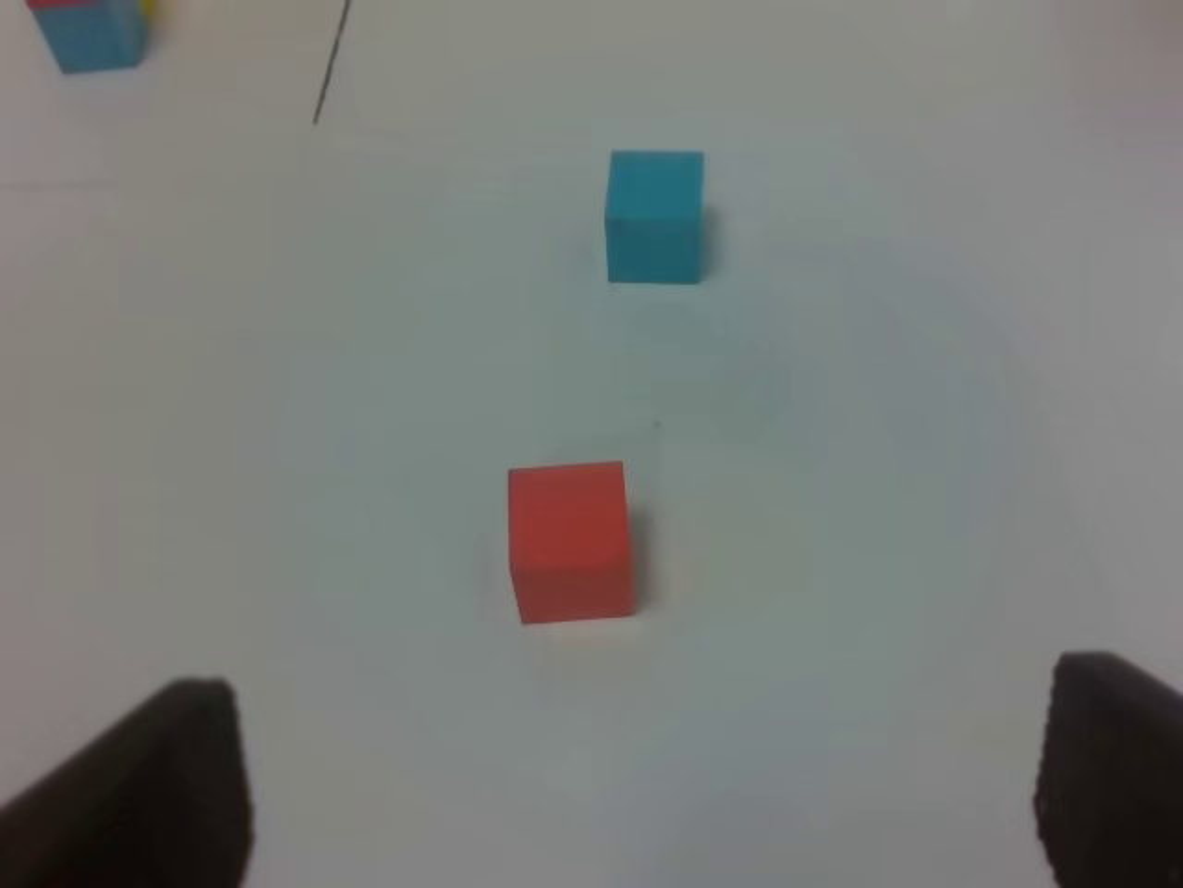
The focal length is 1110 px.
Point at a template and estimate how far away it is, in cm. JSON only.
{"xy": [91, 34], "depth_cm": 58.8}
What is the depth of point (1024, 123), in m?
0.535
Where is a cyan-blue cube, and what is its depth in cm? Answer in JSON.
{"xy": [657, 217], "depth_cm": 45.7}
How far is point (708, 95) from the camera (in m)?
0.566
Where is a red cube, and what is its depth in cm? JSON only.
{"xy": [570, 541], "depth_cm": 36.5}
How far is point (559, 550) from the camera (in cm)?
36.3
